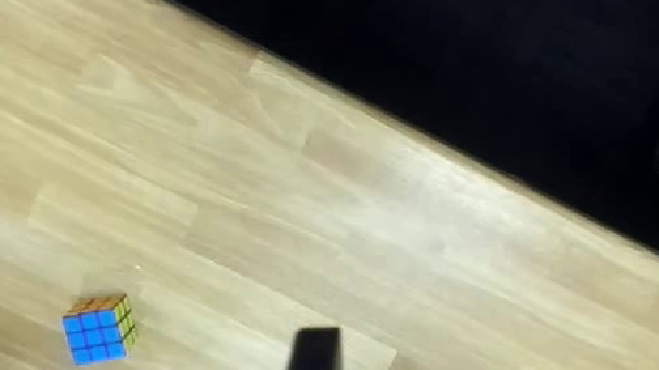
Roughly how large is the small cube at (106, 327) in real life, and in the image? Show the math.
Real size ≈ 3.7 cm
Opposite edges: (66, 336), (134, 322)
Apparent size = √((134 - 66)² + (336 - 322)²) = 69 px
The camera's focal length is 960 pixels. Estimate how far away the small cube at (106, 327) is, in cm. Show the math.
Distance = focal length · real size / apparent size = 960 · 3.7 / 69 = 51.5 cm
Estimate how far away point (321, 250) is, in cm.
55.7
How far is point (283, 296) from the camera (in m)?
0.564
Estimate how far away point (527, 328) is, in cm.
57.2
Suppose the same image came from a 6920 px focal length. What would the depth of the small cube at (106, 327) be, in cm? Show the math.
Distance = focal length · real size / apparent size = 6920 · 3.7 / 69 = 371.1 cm
